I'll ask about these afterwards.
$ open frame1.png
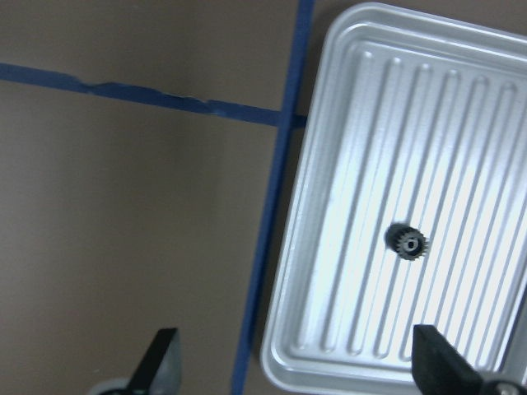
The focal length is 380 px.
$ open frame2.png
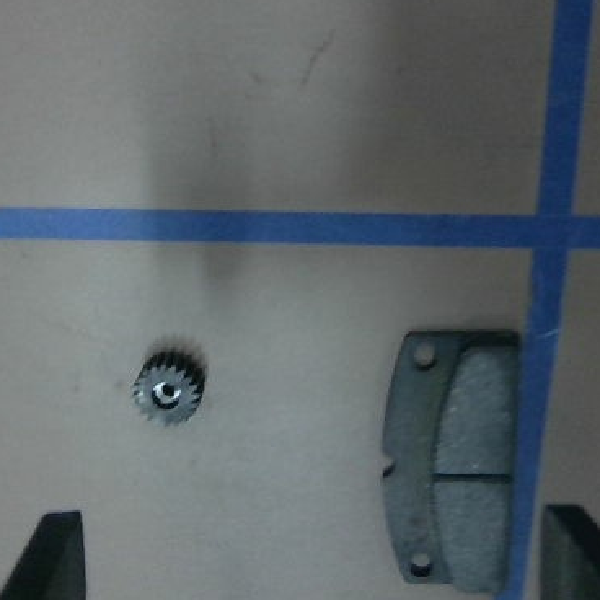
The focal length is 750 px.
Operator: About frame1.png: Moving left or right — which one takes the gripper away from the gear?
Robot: left
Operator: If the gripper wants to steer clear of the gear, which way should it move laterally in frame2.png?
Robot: right
